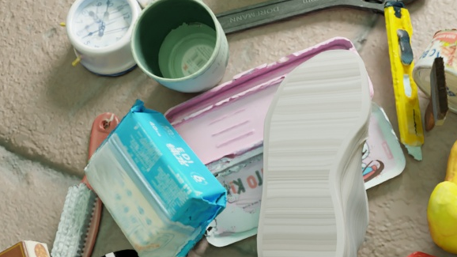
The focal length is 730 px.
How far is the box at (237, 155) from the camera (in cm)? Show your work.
Edges: (206, 235), (405, 154)
Actual size ≈ 20.8 cm
Size in the image = √((405 - 206)² + (235 - 154)²) = 215 px
Depth = focal length × actual size / size in the image = 730 × 20.8 / 215 = 70.6 cm
